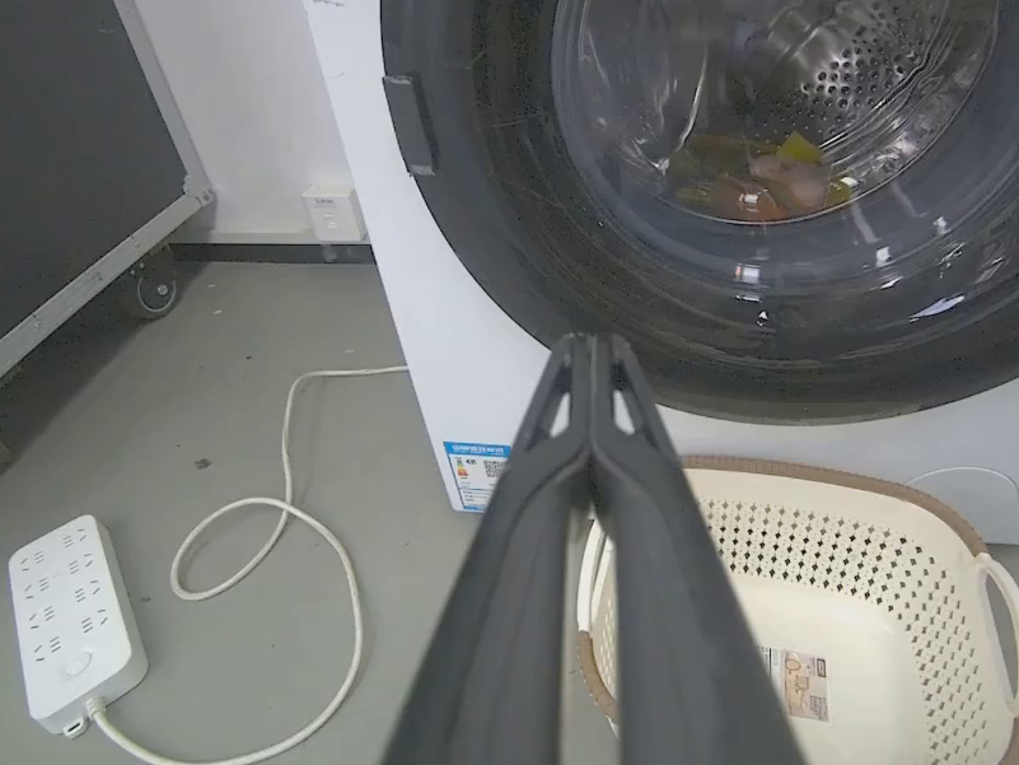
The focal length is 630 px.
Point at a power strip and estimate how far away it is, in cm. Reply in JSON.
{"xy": [75, 620], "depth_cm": 61.8}
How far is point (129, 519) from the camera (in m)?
0.753
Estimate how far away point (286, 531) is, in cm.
72.3
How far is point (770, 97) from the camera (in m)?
0.421
